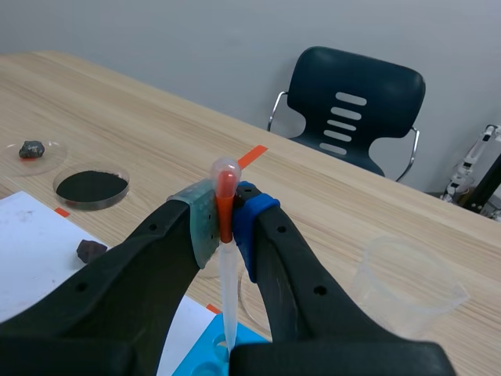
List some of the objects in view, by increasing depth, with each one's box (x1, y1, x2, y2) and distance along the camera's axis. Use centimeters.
- petri dish: [351, 237, 469, 339], 27.5 cm
- dark rock: [77, 240, 107, 264], 30.1 cm
- petri dish: [240, 269, 271, 333], 30.3 cm
- white paper sheet: [0, 192, 214, 376], 31.3 cm
- petri dish: [197, 248, 219, 279], 32.7 cm
- black powder: [56, 171, 128, 203], 39.3 cm
- petri dish: [52, 162, 130, 211], 39.7 cm
- petri dish: [0, 138, 67, 177], 40.7 cm
- dark rock: [19, 141, 45, 158], 41.6 cm
- dark green chair: [268, 47, 425, 181], 109.7 cm

